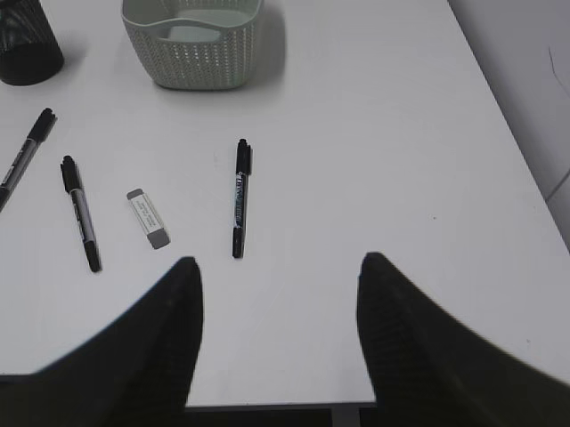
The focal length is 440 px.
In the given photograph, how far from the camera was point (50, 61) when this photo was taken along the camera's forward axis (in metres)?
0.518

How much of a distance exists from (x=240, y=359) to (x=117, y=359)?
0.270 m

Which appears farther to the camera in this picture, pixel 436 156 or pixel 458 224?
pixel 436 156

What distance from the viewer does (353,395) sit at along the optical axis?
312 mm

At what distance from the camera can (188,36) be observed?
1.527 feet

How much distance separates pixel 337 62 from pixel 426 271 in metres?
0.299

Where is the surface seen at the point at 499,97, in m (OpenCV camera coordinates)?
(0.257, -0.121, 0.533)

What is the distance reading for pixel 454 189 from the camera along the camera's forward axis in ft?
1.406

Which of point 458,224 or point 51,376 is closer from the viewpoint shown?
point 51,376

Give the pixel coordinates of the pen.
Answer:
[239,197]

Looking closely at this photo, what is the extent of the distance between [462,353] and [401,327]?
0.015 metres

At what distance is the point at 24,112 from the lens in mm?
487

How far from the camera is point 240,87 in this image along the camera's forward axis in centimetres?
52.0

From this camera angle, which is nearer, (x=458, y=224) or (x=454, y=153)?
(x=458, y=224)

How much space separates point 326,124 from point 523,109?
0.720ft

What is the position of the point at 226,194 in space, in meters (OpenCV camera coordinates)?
(-0.058, -0.003, 0.421)

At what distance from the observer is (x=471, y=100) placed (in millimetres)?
510

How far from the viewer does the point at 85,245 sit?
373mm
